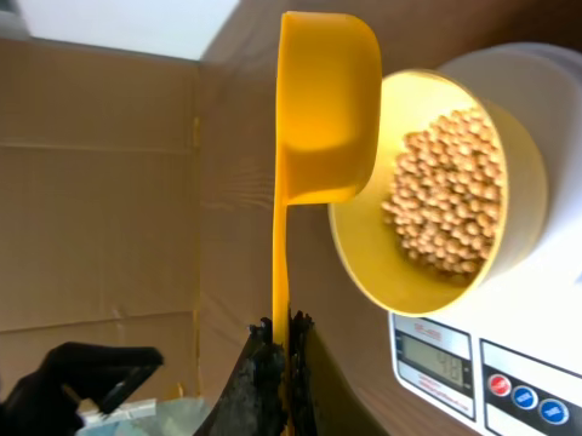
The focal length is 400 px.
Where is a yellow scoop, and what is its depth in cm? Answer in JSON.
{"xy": [330, 70], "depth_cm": 10.8}
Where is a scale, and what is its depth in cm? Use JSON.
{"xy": [532, 359], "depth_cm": 19.5}
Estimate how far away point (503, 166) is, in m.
0.143
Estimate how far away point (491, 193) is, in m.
0.187
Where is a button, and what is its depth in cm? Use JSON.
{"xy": [553, 412], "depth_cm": 18.8}
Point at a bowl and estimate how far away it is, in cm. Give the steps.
Pixel: (424, 96)
Edge pixels: (395, 311), (485, 102)
Apparent size = √((485 - 395)² + (311 - 102)²) = 228 px
True size ≈ 10.6 cm
Distance = focal length × true size / apparent size = 400 × 10.6 / 228 = 18.6 cm
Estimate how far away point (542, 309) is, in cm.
18.7
